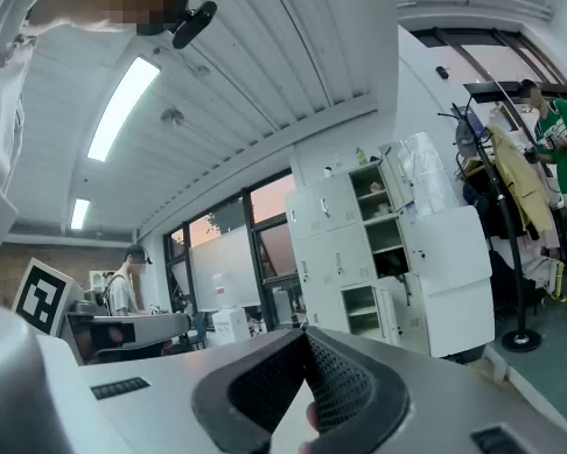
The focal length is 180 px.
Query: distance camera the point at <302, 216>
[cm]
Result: About 149 centimeters.
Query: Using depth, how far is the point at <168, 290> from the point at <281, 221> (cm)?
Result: roughly 321 centimeters
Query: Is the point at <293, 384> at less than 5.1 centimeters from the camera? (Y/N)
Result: N
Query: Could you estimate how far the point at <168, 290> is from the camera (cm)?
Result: The depth is 357 centimeters.
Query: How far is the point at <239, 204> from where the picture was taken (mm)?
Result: 2903 millimeters.
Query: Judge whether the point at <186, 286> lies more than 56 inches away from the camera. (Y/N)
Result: Y
